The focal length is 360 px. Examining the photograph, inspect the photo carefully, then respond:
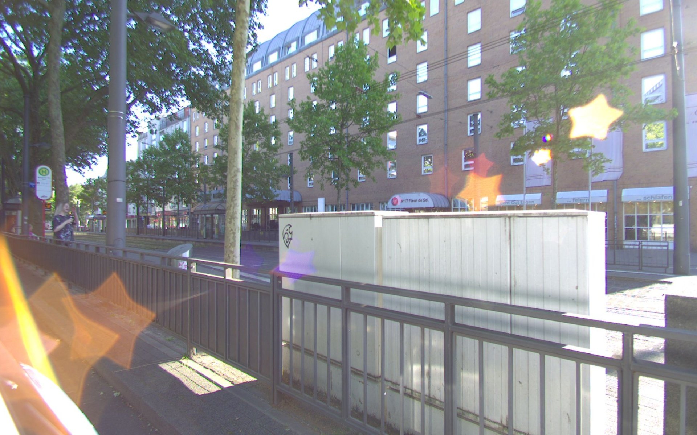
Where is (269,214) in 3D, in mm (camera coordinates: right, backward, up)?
(-9992, -49153, 304)

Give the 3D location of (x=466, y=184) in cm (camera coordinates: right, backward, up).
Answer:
(1011, -2973, 253)

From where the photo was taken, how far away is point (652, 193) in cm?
2158

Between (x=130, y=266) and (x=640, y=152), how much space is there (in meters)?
27.7

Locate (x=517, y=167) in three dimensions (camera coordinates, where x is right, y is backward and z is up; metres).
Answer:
(13.01, -26.99, 3.55)

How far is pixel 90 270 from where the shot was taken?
6.29 m

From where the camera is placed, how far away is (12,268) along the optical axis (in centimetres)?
1136

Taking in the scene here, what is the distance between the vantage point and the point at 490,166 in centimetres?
2835

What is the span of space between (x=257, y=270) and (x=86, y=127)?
14.2 meters

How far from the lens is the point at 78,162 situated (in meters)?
39.2

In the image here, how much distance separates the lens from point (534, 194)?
26.2m

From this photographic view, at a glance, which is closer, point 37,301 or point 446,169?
point 37,301

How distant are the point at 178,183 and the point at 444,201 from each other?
27.9 meters

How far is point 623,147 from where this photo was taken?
19.0m

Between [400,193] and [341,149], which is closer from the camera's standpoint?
[341,149]

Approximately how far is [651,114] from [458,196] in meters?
19.3

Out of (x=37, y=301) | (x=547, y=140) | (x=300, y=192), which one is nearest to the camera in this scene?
(x=37, y=301)

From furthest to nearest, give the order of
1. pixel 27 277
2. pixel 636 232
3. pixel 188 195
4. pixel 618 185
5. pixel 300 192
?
pixel 300 192, pixel 188 195, pixel 636 232, pixel 618 185, pixel 27 277

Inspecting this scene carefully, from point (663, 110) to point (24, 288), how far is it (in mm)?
17561

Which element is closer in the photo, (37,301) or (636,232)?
(37,301)

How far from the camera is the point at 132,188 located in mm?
53142

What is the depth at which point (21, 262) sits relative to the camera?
13.4m

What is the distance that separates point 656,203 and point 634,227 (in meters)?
1.78
